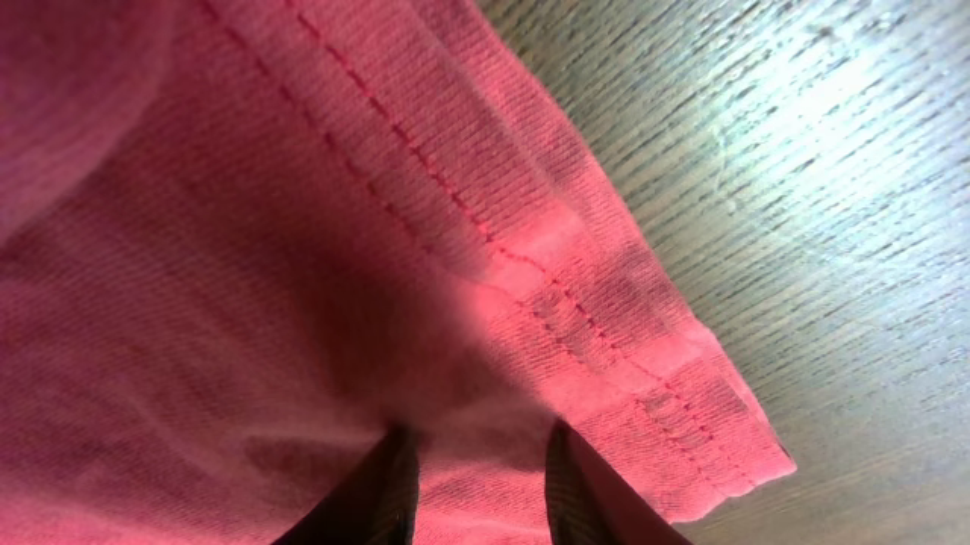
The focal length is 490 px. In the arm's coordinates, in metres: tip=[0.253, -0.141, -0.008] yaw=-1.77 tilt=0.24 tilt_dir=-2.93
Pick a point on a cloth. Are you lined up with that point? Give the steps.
Cloth: pixel (325, 252)
Where the gripper would land: (479, 449)
Gap right in the picture ~ -0.021 m
Gap up in the picture ~ 0.046 m
Picture right, in the arm's axes = (cos(yaw), sin(yaw)) = (cos(-1.77), sin(-1.77)) = (-0.198, -0.980)
Picture up, in the arm's axes = (-sin(yaw), cos(yaw)) = (0.980, -0.198)
Move = gap right * picture right + gap up * picture up = -0.021 * (-0.198, -0.980) + 0.046 * (0.980, -0.198) = (0.049, 0.011) m
New position = tip + move = (0.253, -0.141) + (0.049, 0.011) = (0.302, -0.130) m
Distance to move = sqrt(0.049**2 + 0.011**2) = 0.050 m
Lined up (within 0.02 m)? 0.050 >= 0.02, so no
